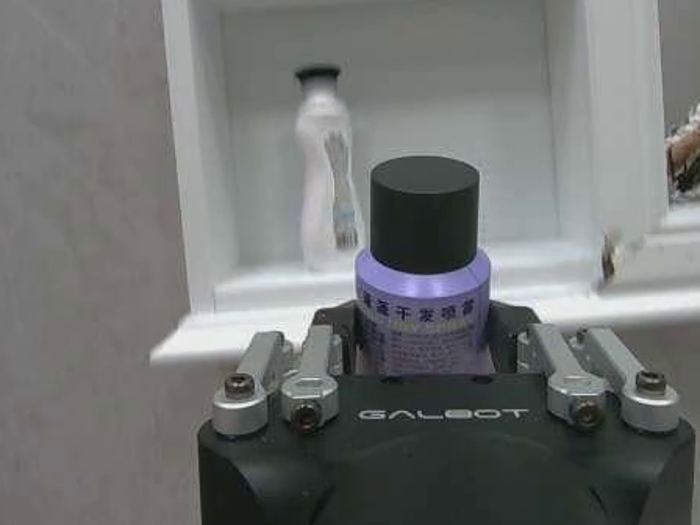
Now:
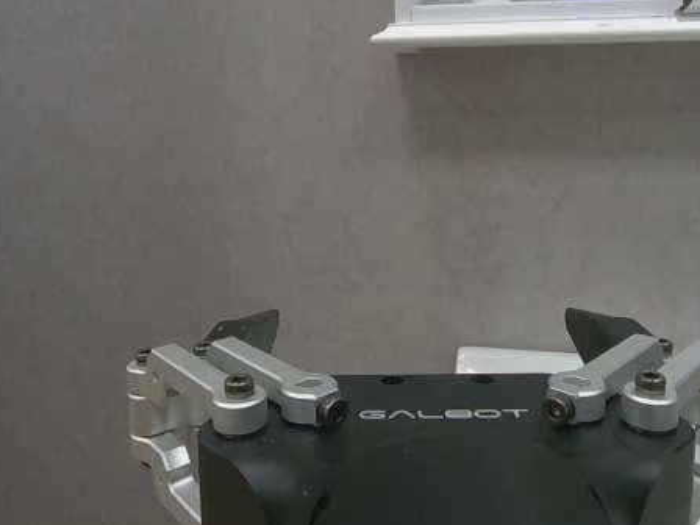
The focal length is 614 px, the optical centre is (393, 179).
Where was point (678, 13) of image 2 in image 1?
[598, 287]
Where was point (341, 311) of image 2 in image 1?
out of view
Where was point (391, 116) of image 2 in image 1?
[207, 402]
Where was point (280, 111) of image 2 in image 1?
[37, 407]
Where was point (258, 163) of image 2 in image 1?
[6, 486]
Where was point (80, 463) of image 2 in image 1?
out of view
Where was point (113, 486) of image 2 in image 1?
out of view
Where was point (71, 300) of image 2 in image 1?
out of view
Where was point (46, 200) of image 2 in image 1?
out of view
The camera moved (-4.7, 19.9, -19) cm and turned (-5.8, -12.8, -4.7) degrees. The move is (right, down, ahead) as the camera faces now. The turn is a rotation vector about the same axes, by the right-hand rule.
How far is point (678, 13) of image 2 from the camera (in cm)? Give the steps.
Same point in image 1: (598, 287)
Lens distortion: small
Without the rotation = (598, 287) rotated by (5.8, 12.8, 4.7) degrees = (753, 256)
Parallax in y = 256 − 13 = 243 px
Pixels from centre = 256 − 179 = 77 px
Depth = (focal length × move down − pixels from centre × move ahead) ÷ parallax = (614 × 19.9 − 77 × (-19)) ÷ 243 = (12218.6 − (-1463)) ÷ 243 = 13681.6 ÷ 243 = 56.3 cm
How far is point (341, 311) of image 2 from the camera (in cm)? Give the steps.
Same point in image 1: out of view, so can't triangulate
Depth ≈ 78.5 cm
